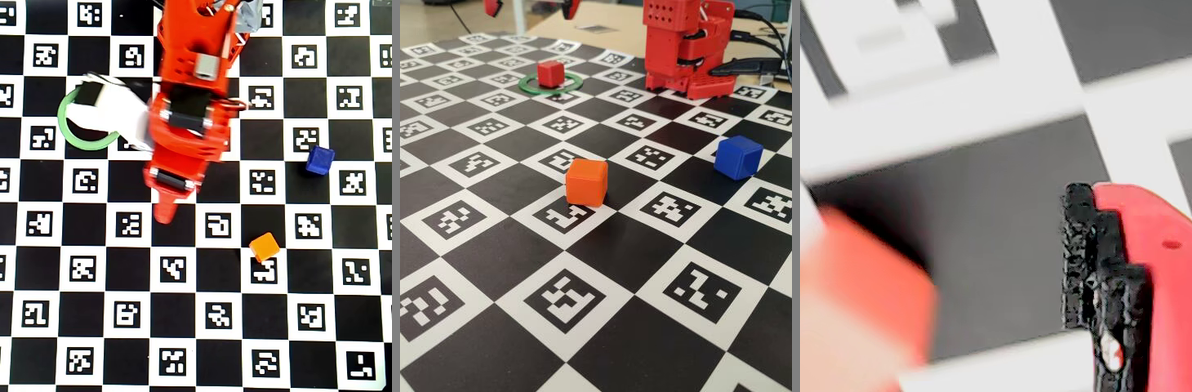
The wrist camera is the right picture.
Input: Estimate how far from the lens the point at (1125, 18) is. [centimetres] Just the number.
Output: 13.4
Input: camera distance: the point at (1061, 19) less than the point at (981, 215)? Answer yes or no.
Output: yes
Input: Estimate how far from the lens the point at (1110, 65) is. [centimetres] Just the number.
Output: 13.8
Input: What's the distance to the blurred orange-red cube at pixel (830, 325) from the camera position? [centimetres] Just the number.
Output: 14.0
Input: Say whether the point at (1034, 363) is located less than 10 centimeters from the camera that shot this. Answer yes or no.
Output: no
Input: Would you say the point at (1044, 373) or the point at (1187, 0) is farther from the camera?
Output: point at (1044, 373)
Input: So how far is the point at (1034, 363) from the blurred orange-red cube at pixel (830, 325)? [centimetres] Just the number.
Output: 5.6
Input: Checking: how far is the point at (1044, 373) from the point at (1061, 19)? [centimetres] Just the number.
Output: 8.7
